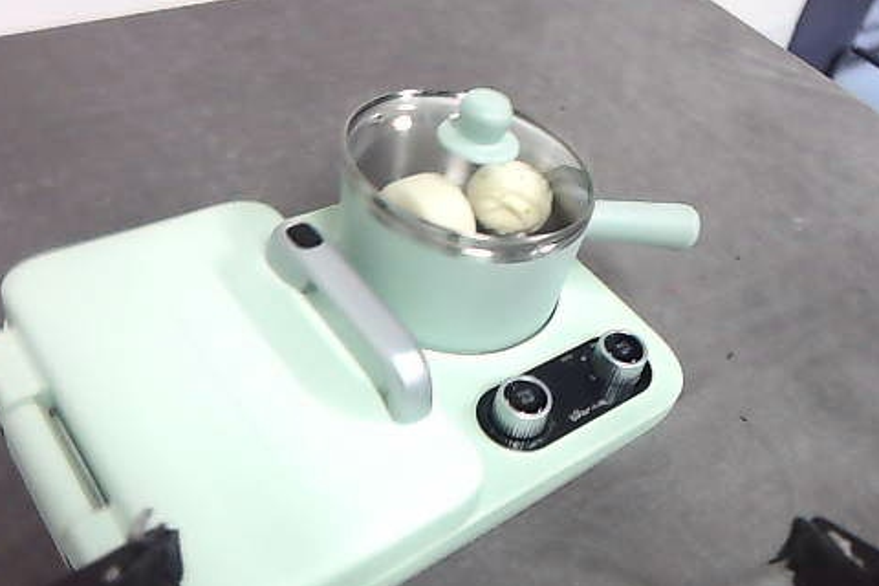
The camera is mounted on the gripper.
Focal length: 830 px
How far does the smooth cream loaf-shaped bun @ (510,196) sit to either side of the jaws (m)? Reply in plain English.
Approximately 0.011 m to the right.

Tell me the along-axis distance from the gripper's tips to the smooth cream loaf-shaped bun @ (510,196). I need it in m. Reply in plain English.
About 0.407 m.

